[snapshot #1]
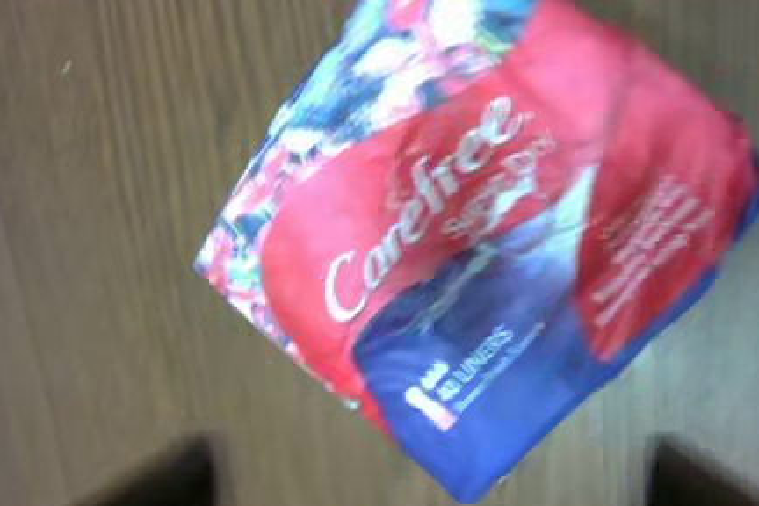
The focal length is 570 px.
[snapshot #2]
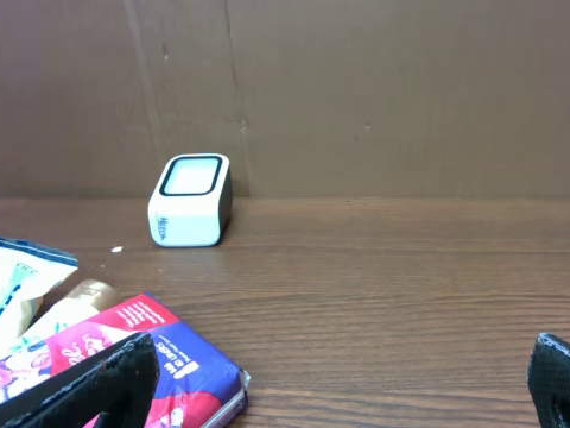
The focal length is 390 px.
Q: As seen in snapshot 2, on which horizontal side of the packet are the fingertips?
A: right
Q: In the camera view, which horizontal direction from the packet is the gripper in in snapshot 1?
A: left
